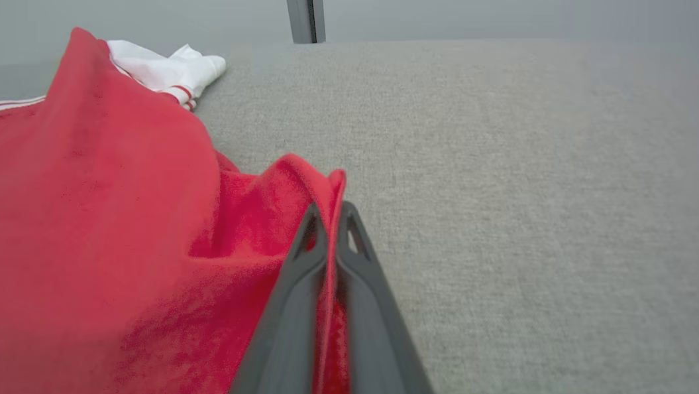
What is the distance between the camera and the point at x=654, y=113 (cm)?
The distance between the lens and the point at x=654, y=113 is 22.1 cm.
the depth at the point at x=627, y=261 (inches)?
Relative to the camera, the point at x=627, y=261 sits at a depth of 5.7 in.
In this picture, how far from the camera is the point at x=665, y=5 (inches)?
Measured from the camera, the point at x=665, y=5 is 19.7 in away.
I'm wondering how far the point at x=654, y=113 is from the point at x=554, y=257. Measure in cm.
The estimated distance from the point at x=654, y=113 to the point at x=554, y=257 is 16.2 cm.
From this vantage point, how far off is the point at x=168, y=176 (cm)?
The point at x=168, y=176 is at a depth of 16.9 cm.
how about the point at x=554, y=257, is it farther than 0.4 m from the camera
no
